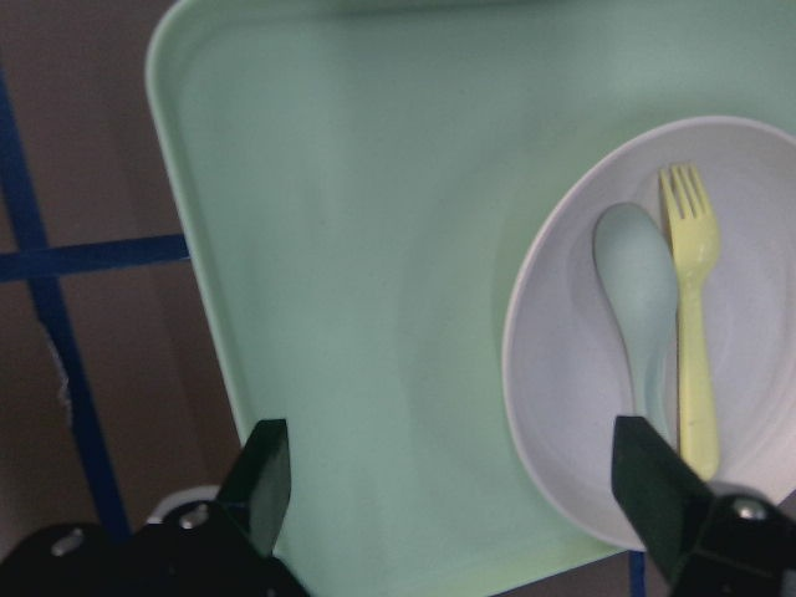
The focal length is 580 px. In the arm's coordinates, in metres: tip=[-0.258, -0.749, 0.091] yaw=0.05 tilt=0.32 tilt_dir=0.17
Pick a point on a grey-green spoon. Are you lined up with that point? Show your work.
Grey-green spoon: at (631, 249)
Spot straight below the gripper: (373, 354)
Offset right in the image ≈ 0.110 m
Offset up in the image ≈ 0.042 m
Image right, in the arm's axes = (cos(yaw), sin(yaw)) = (cos(0.05), sin(0.05)) = (0.999, 0.050)
Image up, in the arm's axes = (-sin(yaw), cos(yaw)) = (-0.050, 0.999)
Move = offset right × image right + offset up × image up = 0.110 × (0.999, 0.050) + 0.042 × (-0.050, 0.999) = (0.108, 0.047) m
Target = tip + move = (-0.258, -0.749) + (0.108, 0.047) = (-0.150, -0.702) m
Distance to move = √(0.108² + 0.047²) = 0.118 m
Lined up (within 0.02 m)? 0.118 ≥ 0.02, so no
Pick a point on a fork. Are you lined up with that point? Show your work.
Fork: at (692, 218)
Spot straight below the gripper: (373, 354)
Offset right in the image ≈ 0.143 m
Offset up in the image ≈ 0.054 m
Image right, in the arm's axes = (cos(yaw), sin(yaw)) = (cos(0.05), sin(0.05)) = (0.999, 0.050)
Image up, in the arm's axes = (-sin(yaw), cos(yaw)) = (-0.050, 0.999)
Move = offset right × image right + offset up × image up = 0.143 × (0.999, 0.050) + 0.054 × (-0.050, 0.999) = (0.140, 0.061) m
Target = tip + move = (-0.258, -0.749) + (0.140, 0.061) = (-0.118, -0.688) m
Distance to move = √(0.140² + 0.061²) = 0.153 m
Lined up (within 0.02 m)? 0.153 ≥ 0.02, so no
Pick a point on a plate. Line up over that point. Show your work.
Plate: at (565, 366)
Spot straight below the gripper: (373, 354)
Offset right in the image ≈ 0.088 m
Offset up in the image ≈ -0.012 m
Image right, in the arm's axes = (cos(yaw), sin(yaw)) = (cos(0.05), sin(0.05)) = (0.999, 0.050)
Image up, in the arm's axes = (-sin(yaw), cos(yaw)) = (-0.050, 0.999)
Move = offset right × image right + offset up × image up = 0.088 × (0.999, 0.050) + (-0.012) × (-0.050, 0.999) = (0.089, -0.008) m
Target = tip + move = (-0.258, -0.749) + (0.089, -0.008) = (-0.169, -0.757) m
Distance to move = √(0.089² + (-0.008)²) = 0.089 m
Already lined up (within 0.02 m)? 0.089 ≥ 0.02, so no
